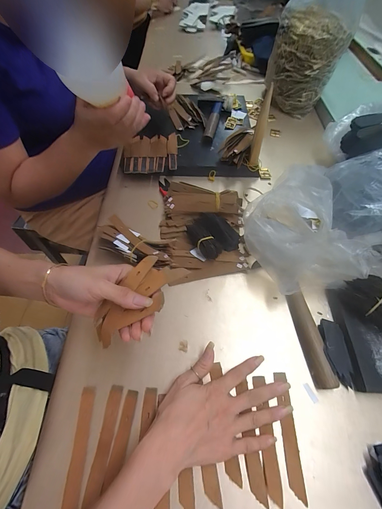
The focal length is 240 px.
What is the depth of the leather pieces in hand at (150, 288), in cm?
27.4
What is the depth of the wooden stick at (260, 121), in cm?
47.0
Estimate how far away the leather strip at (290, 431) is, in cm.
29.5
